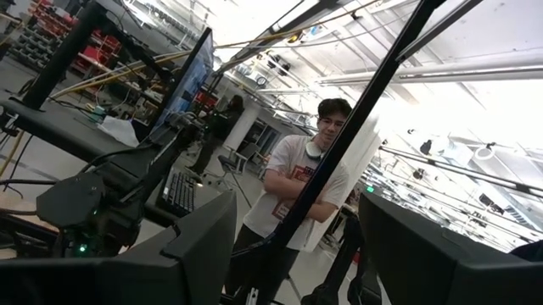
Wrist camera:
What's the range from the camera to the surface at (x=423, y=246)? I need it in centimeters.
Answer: 6.7 cm
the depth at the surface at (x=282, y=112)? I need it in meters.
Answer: 5.345 m
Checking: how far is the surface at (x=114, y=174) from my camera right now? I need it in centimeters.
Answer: 42.9 cm
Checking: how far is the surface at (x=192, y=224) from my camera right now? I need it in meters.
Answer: 0.074 m
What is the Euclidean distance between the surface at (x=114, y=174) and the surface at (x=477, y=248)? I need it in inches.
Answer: 18.6 in
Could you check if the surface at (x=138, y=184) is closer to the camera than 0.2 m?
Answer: nope
